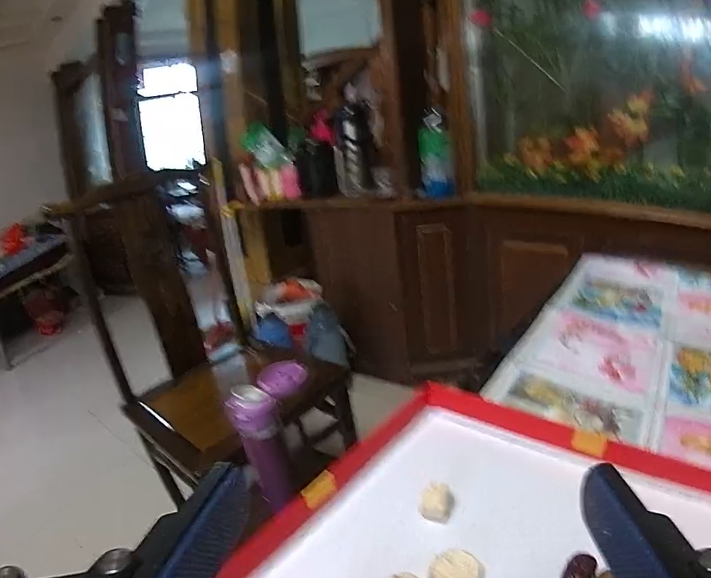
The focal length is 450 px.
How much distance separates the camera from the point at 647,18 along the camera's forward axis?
3.210 ft

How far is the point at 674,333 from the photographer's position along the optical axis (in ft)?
1.455

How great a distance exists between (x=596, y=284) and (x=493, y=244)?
0.931 m

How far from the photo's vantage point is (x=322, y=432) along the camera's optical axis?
1.000 metres

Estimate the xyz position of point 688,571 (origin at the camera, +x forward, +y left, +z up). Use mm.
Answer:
(49, -56, -47)

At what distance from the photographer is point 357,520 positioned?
0.263 metres

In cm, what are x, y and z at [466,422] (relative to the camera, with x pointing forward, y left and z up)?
(33.9, -8.8, -10.6)

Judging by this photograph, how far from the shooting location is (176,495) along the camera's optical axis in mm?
1064

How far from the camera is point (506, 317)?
1.568 m

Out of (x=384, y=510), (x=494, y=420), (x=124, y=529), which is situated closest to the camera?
(x=384, y=510)

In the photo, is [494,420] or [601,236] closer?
[494,420]

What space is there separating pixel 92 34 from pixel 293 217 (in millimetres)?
3101

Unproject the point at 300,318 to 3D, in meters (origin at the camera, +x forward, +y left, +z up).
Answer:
(1.802, 0.221, -0.116)

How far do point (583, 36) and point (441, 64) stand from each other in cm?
50.1

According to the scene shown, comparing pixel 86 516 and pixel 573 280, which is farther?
pixel 86 516

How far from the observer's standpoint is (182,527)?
0.076 meters

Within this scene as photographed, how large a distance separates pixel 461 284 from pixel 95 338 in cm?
260.9

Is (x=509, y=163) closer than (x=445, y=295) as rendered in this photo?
Yes

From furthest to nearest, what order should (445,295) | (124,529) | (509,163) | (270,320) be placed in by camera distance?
(270,320) > (445,295) > (509,163) > (124,529)

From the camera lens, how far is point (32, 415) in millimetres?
1926

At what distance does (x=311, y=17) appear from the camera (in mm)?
4147

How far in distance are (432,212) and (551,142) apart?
478 millimetres

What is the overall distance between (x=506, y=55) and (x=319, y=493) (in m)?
1.499
